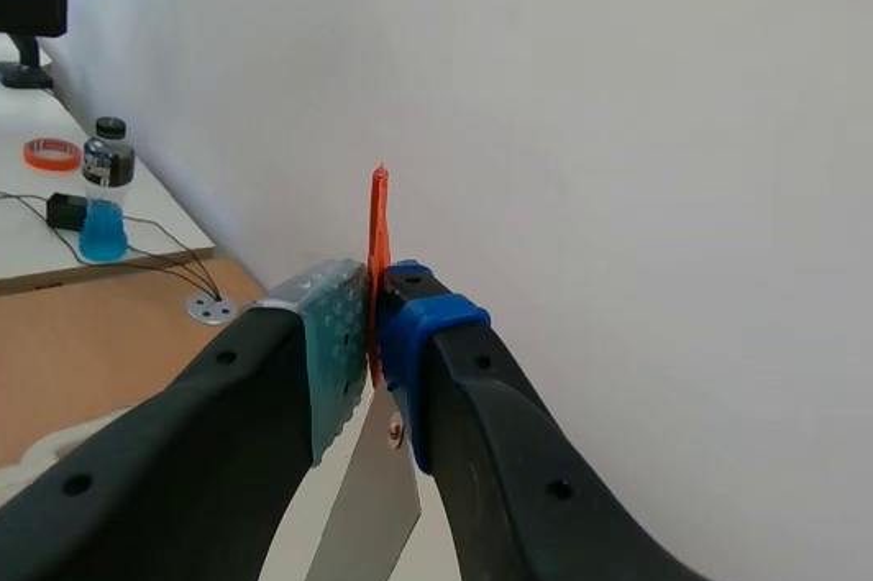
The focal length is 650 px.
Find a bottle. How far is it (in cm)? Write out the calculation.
Pixel: (107, 151)
Edge pixels: (86, 188), (127, 190)
Apparent size = √((127 − 86)² + (190 − 188)²) = 41 px
Actual size ≈ 5.7 cm
Depth = focal length × actual size ÷ apparent size = 650 × 5.7 ÷ 41 = 90.4 cm
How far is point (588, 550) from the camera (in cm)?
5.8
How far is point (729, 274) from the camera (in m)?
0.554
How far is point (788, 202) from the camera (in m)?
0.511
